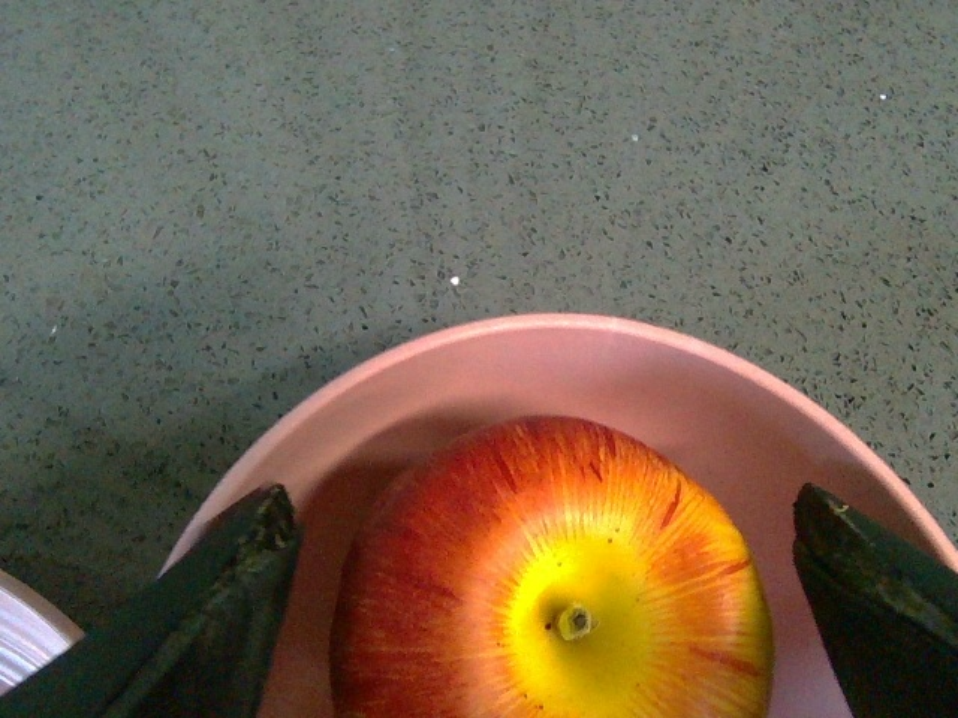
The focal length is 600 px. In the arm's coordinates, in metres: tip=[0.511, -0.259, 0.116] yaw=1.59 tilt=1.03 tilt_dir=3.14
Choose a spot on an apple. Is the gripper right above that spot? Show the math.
Apple: pixel (553, 578)
Spot straight below the gripper: (531, 492)
Offset right in the image ≈ 0.001 m
Offset up in the image ≈ -0.016 m
Image right, in the arm's axes = (cos(yaw), sin(yaw)) = (cos(1.59), sin(1.59)) = (-0.019, 1.000)
Image up, in the arm's axes = (-sin(yaw), cos(yaw)) = (-1.000, -0.019)
Move = offset right × image right + offset up × image up = 0.001 × (-0.019, 1.000) + (-0.016) × (-1.000, -0.019) = (0.016, 0.001) m
New position = tip + move = (0.511, -0.259) + (0.016, 0.001) = (0.527, -0.258) m
Length of the move = √(0.016² + 0.001²) = 0.016 m
Lined up (within 0.02 m)? 0.016 < 0.02, so yes
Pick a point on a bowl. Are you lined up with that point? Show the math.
Bowl: pixel (600, 367)
Spot straight below the gripper: (531, 492)
Offset right in the image ≈ 0.014 m
Offset up in the image ≈ 0.026 m
Image right, in the arm's axes = (cos(yaw), sin(yaw)) = (cos(1.59), sin(1.59)) = (-0.019, 1.000)
Image up, in the arm's axes = (-sin(yaw), cos(yaw)) = (-1.000, -0.019)
Move = offset right × image right + offset up × image up = 0.014 × (-0.019, 1.000) + 0.026 × (-1.000, -0.019) = (-0.026, 0.014) m
New position = tip + move = (0.511, -0.259) + (-0.026, 0.014) = (0.485, -0.245) m
Length of the move = √((-0.026)² + 0.014²) = 0.030 m
Lined up (within 0.02 m)? 0.030 ≥ 0.02, so no
